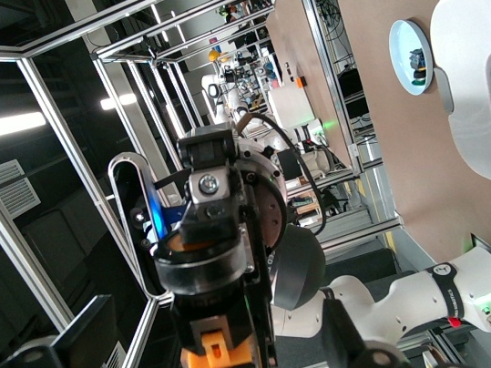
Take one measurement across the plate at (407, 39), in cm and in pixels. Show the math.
Actual span ≈ 17.9 cm
Edge pixels: (402, 20), (420, 93)
Span in the image = √((420 − 402)² + (93 − 20)²) = 75 px
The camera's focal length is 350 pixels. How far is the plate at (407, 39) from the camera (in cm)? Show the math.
Distance = focal length × actual span / span in the image = 350 × 17.9 / 75 = 83.5 cm
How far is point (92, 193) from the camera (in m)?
1.438
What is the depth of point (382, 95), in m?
1.177
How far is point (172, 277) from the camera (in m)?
0.207
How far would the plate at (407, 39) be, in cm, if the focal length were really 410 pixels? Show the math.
Distance = focal length × actual span / span in the image = 410 × 17.9 / 75 = 97.9 cm
